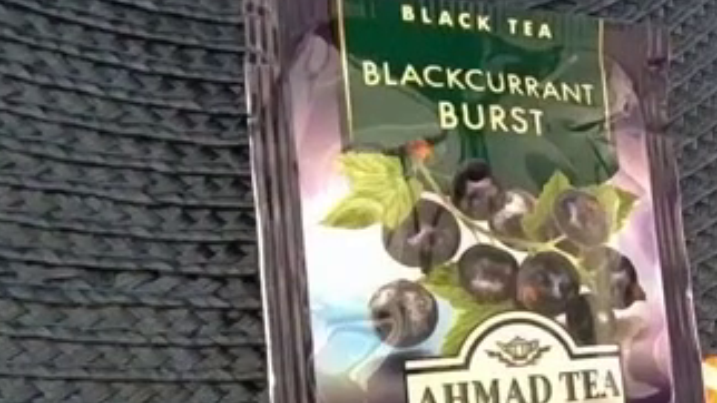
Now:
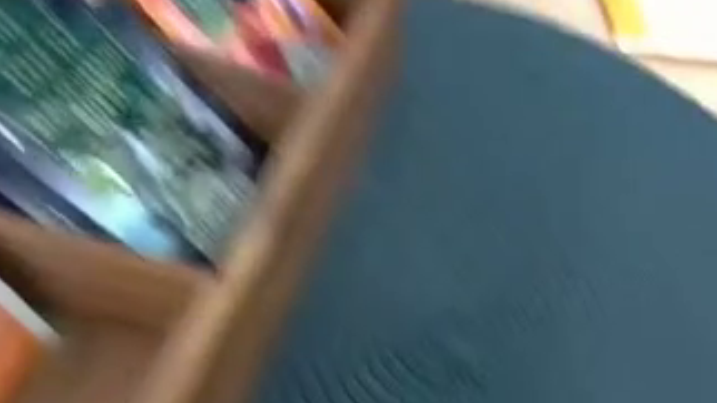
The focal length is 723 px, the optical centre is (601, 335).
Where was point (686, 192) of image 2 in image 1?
out of view
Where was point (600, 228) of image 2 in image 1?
out of view
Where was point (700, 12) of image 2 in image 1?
out of view
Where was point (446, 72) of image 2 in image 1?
out of view
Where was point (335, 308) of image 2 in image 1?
out of view
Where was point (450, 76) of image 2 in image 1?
out of view
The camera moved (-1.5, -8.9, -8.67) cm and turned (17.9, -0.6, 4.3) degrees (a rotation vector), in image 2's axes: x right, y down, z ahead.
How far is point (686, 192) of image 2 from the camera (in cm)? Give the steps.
Match in image 1: out of view, so can't triangulate
Estimated depth ≈ 33.5 cm
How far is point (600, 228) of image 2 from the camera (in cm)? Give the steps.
Match in image 1: out of view, so can't triangulate
Estimated depth ≈ 30.4 cm
